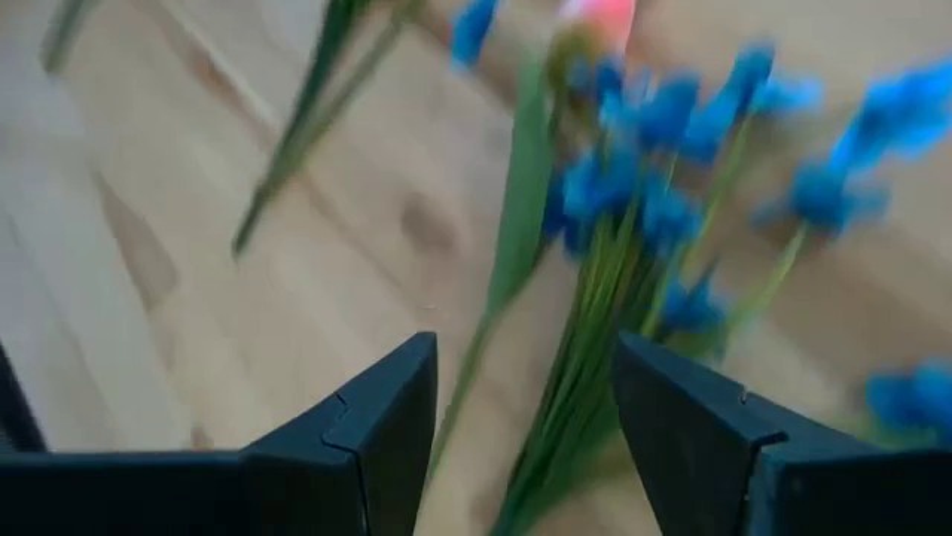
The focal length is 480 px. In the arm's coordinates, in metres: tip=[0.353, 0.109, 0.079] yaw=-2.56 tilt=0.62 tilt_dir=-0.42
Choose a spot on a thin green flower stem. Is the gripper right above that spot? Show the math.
Thin green flower stem: at (283, 171)
Going straight down, the gripper lands at: (588, 348)
Offset right in the image ~ -0.156 m
Offset up in the image ~ 0.091 m
Image right, in the arm's axes = (cos(yaw), sin(yaw)) = (cos(-2.56), sin(-2.56)) = (-0.836, -0.549)
Image up, in the arm's axes = (-sin(yaw), cos(yaw)) = (0.549, -0.836)
Move = offset right * image right + offset up * image up = -0.156 * (-0.836, -0.549) + 0.091 * (0.549, -0.836) = (0.180, 0.010) m
Target = tip + move = (0.353, 0.109) + (0.180, 0.010) = (0.533, 0.119) m
Distance to move = sqrt(0.180**2 + 0.010**2) = 0.180 m
Lined up (within 0.02 m)? 0.180 >= 0.02, so no
